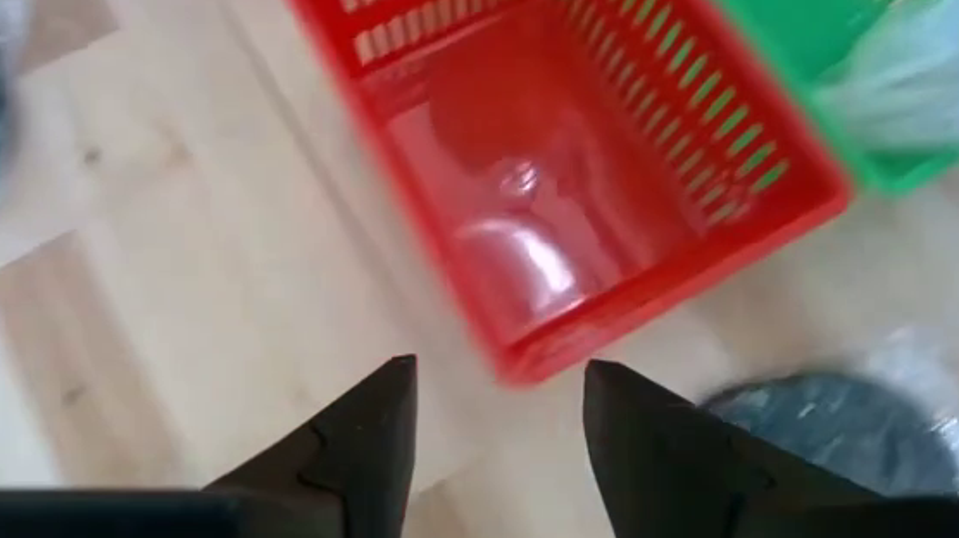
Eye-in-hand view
Q1. Report the green tray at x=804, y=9's offset above or below the gripper's aim line in the gripper frame.
1) down 3.2 inches 2) up 3.2 inches
A1. 2) up 3.2 inches

Q2. Along the gripper's axis, how far is the green tray ahead of the jaws?
1) 1.4 inches 2) 6.2 inches 3) 0.6 inches 4) 2.9 inches
A2. 2) 6.2 inches

Q3. To grab the green tray, do I steer left or right?
1) left 2) right
A3. 2) right

